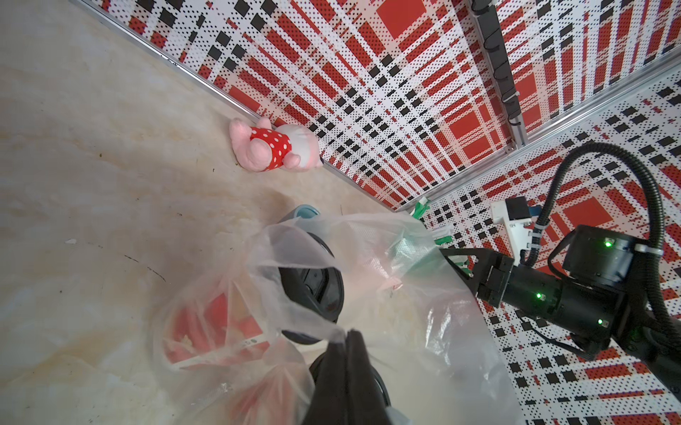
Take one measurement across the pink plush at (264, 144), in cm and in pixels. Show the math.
Real size ≈ 16.4 cm
Edges: (232, 144), (318, 144)
Apparent size = 318 − 232 = 86 px
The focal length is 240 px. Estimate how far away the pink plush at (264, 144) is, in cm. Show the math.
Distance = focal length × real size ÷ apparent size = 240 × 16.4 ÷ 86 = 45.8 cm
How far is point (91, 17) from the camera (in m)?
0.337
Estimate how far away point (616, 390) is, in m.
0.503
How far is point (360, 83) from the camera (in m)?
0.554
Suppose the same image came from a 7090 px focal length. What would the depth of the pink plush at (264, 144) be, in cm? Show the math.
Distance = focal length × real size ÷ apparent size = 7090 × 16.4 ÷ 86 = 1352.0 cm
